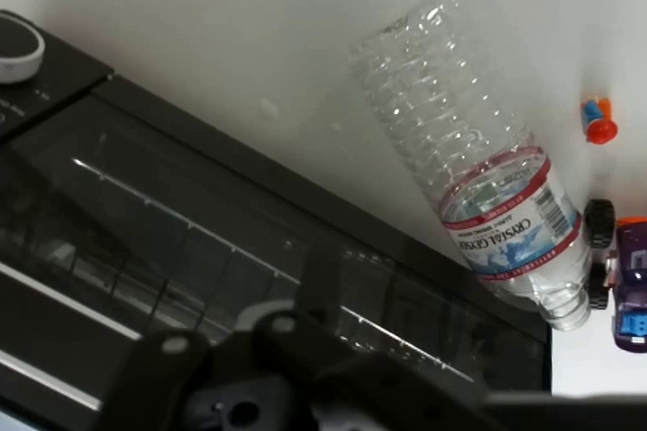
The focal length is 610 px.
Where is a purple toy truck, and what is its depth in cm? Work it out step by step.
Location: (639, 280)
Edge pixels: (638, 217), (638, 352)
Size in the image = 352 − 217 = 135 px
Actual size ≈ 7.3 cm
Depth = focal length × actual size / size in the image = 610 × 7.3 / 135 = 33.0 cm
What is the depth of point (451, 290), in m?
0.335
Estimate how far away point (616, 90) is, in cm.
32.2
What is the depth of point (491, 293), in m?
0.343
